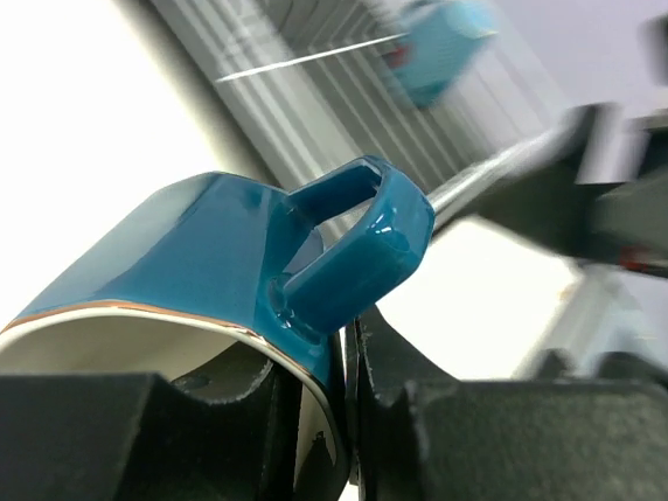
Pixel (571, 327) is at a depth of 58.6 cm.
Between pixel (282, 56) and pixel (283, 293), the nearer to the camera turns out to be pixel (283, 293).
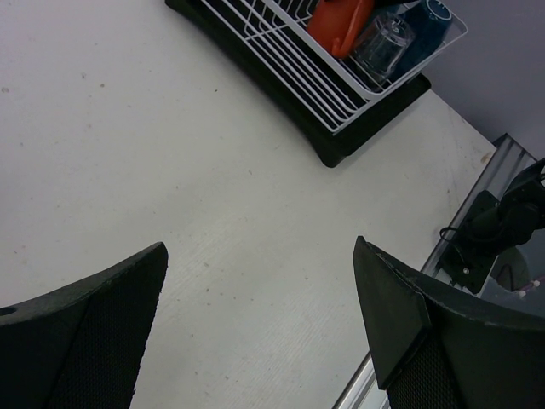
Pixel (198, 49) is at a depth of 53.0 cm.
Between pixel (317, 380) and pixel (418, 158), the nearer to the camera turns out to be pixel (317, 380).
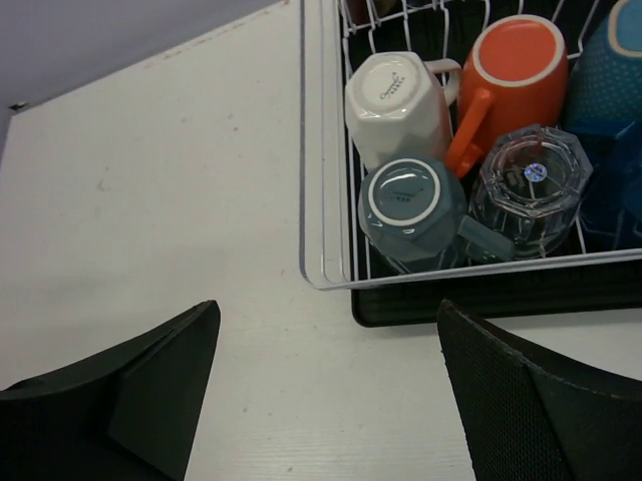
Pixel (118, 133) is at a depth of 66.2 cm.
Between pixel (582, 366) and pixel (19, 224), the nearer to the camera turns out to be pixel (582, 366).
